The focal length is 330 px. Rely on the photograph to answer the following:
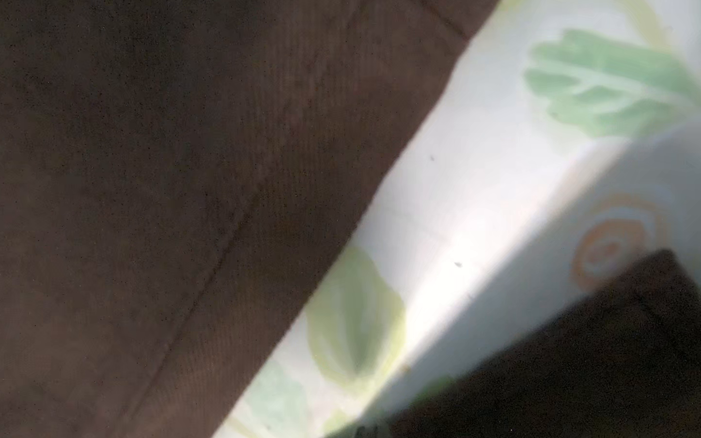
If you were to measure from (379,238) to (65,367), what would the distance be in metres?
0.10

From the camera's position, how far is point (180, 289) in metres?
0.10

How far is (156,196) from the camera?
0.290ft

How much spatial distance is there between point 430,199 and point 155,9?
75 millimetres

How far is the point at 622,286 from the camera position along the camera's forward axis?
94 millimetres

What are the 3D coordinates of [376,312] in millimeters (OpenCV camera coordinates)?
(8, 27, 98)

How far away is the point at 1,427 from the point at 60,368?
0.105 feet

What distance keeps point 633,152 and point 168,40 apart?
0.12m

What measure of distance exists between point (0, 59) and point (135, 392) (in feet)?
0.29

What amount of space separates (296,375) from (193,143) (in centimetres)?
7.0

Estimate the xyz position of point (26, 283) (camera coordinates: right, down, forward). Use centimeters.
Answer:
(-8.9, 1.7, 9.4)

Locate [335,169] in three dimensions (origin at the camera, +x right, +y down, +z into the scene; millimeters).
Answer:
(-3, -11, 87)

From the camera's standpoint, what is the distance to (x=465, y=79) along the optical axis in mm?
82

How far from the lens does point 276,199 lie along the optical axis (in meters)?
0.09

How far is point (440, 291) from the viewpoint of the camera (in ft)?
0.32

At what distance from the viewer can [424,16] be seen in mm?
78

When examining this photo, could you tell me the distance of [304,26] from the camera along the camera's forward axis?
3.09 inches

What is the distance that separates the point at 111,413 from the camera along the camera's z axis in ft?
0.35
